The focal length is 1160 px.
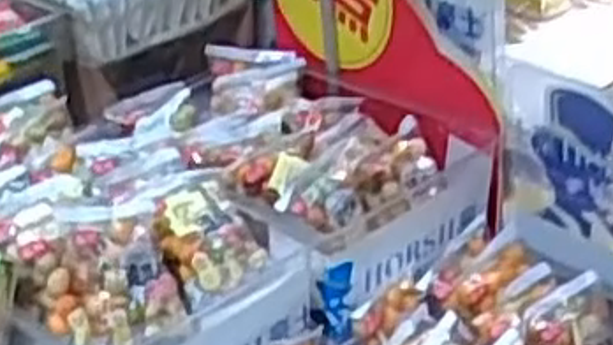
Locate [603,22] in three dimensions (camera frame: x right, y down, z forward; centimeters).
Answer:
(30.2, -15.3, 118.1)

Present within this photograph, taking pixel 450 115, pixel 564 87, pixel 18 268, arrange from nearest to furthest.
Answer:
pixel 18 268
pixel 564 87
pixel 450 115

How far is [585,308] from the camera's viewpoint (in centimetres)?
87.0

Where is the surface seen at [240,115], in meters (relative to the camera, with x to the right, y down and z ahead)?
(-0.057, -0.049, 1.003)

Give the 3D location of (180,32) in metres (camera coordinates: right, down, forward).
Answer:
(-0.114, -0.127, 1.063)

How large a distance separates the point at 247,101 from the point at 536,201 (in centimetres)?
26.6

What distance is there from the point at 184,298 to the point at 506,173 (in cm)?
31.1

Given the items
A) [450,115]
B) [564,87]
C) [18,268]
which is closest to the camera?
[18,268]

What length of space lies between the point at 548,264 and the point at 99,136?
0.375m

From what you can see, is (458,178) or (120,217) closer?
(120,217)

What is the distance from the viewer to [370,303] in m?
0.893

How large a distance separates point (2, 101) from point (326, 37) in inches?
11.57

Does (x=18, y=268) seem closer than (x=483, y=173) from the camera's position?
Yes

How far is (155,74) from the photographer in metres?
1.065

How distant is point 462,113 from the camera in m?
0.962

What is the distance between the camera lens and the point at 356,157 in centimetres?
94.9

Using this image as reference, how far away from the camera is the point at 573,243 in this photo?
37.00 inches

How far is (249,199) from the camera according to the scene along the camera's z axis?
2.923 feet

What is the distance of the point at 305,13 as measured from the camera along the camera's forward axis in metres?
1.080

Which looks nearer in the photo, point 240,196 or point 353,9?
point 240,196

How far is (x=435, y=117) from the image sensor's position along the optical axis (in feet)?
3.217

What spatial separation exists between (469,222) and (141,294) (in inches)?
11.51

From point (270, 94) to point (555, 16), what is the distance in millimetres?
317
